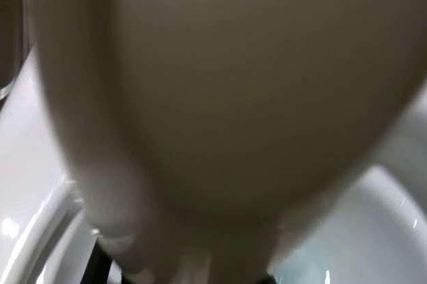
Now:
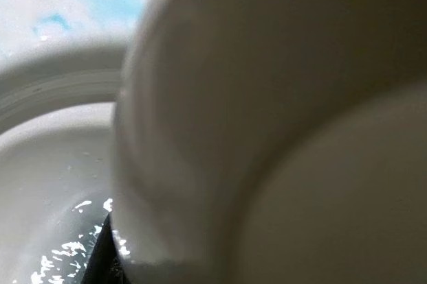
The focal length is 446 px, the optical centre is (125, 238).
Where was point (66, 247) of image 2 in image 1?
hidden
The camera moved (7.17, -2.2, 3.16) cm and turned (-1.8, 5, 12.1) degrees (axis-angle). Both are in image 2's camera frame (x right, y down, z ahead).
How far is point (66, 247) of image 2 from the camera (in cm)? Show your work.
Same point in image 1: hidden, so can't triangulate
Depth ≈ 35.5 cm
